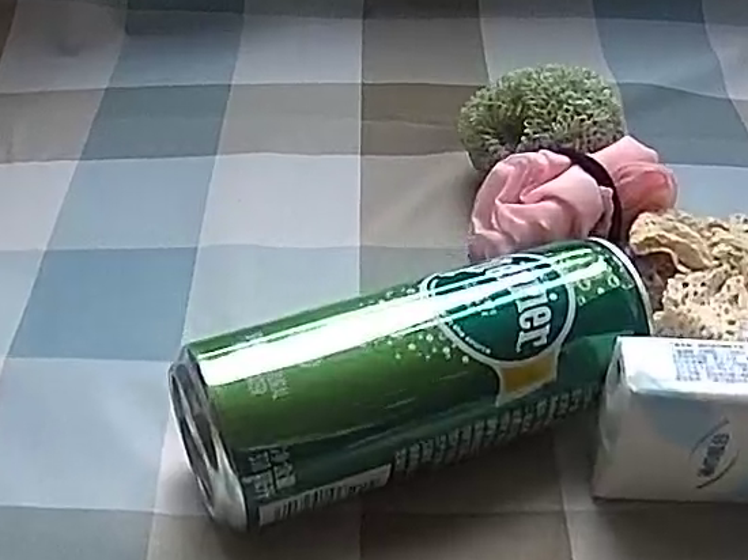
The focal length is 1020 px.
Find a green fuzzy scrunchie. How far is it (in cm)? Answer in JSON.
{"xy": [540, 109], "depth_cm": 37.3}
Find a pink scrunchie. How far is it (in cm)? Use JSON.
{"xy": [565, 195], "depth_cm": 33.8}
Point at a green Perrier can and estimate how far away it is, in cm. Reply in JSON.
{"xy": [415, 378], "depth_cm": 27.8}
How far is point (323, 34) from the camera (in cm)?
50.2
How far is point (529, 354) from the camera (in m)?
0.29
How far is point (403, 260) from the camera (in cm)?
38.3
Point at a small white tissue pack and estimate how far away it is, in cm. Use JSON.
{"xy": [724, 419], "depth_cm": 27.3}
